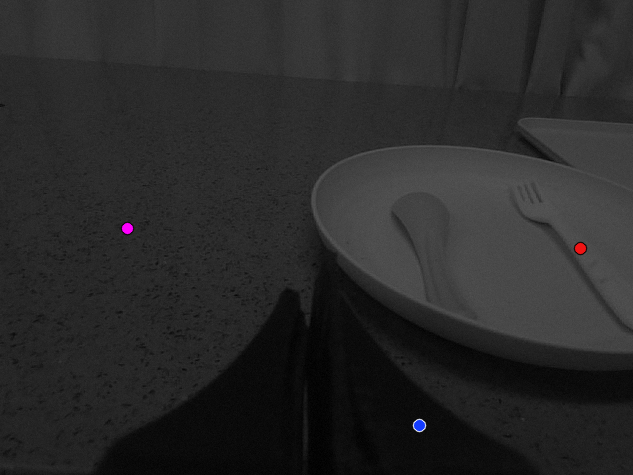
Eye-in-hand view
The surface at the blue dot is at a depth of 7 cm.
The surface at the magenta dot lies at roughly 29 cm from the camera.
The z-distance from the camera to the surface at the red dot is 29 cm.
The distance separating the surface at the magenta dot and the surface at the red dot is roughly 27 cm.
